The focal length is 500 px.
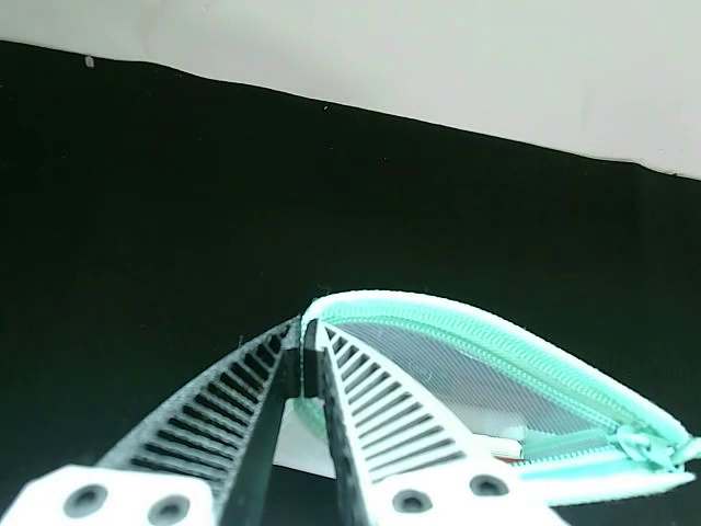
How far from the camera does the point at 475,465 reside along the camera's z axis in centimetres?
8.1

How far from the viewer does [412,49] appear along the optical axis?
11.61 inches

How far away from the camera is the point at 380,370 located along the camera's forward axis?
10.9 cm

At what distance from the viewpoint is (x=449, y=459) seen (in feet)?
0.280

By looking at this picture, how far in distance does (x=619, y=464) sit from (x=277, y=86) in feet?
0.781

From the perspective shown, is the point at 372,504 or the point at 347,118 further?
the point at 347,118

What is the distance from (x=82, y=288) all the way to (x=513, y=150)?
0.847 feet

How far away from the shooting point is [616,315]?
1.016 feet

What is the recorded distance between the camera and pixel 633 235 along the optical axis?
0.316 meters

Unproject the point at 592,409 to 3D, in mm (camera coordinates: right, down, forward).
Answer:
(81, 49, 161)

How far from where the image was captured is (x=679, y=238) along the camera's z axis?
1.056 feet

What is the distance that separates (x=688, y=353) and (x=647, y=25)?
0.703 ft

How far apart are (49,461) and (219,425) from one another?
0.207 metres

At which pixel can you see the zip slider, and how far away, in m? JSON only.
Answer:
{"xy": [645, 445], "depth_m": 0.153}

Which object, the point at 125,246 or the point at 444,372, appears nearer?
the point at 444,372

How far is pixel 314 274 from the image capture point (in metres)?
0.281

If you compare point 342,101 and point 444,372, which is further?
point 342,101

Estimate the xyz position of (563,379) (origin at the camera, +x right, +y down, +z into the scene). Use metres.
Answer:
(0.072, 0.039, 0.160)
